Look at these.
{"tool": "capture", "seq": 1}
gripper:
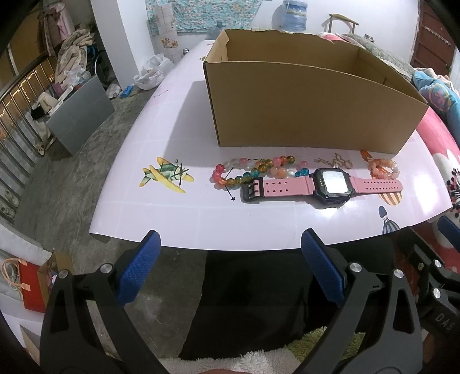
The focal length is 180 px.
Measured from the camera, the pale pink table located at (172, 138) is 24.0 cm away.
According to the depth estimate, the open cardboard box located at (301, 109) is 16.3 cm from the camera.
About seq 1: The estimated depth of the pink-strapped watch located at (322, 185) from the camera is 16.8 cm.
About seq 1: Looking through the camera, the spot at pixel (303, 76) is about 12.9 cm away.
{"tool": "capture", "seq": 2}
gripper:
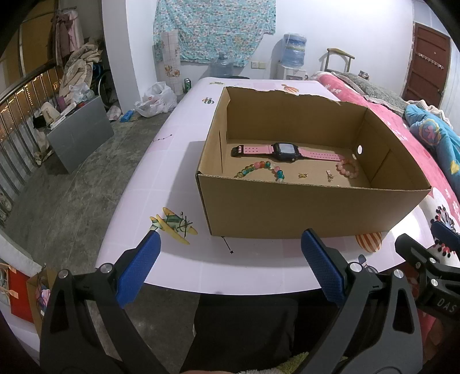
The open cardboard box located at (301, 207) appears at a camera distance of 15.6 cm.
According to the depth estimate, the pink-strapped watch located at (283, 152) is 30.5 cm from the camera.
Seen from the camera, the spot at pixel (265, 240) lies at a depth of 21.7 cm.
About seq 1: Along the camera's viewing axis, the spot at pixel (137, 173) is 21.1 cm out.
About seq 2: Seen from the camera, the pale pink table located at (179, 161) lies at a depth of 31.4 cm.
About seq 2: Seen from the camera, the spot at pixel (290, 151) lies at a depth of 30.4 cm.
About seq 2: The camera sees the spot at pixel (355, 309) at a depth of 3.9 cm.
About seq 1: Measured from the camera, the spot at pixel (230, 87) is 14.9 cm away.
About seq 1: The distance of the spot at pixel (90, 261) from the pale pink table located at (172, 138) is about 80.3 cm.
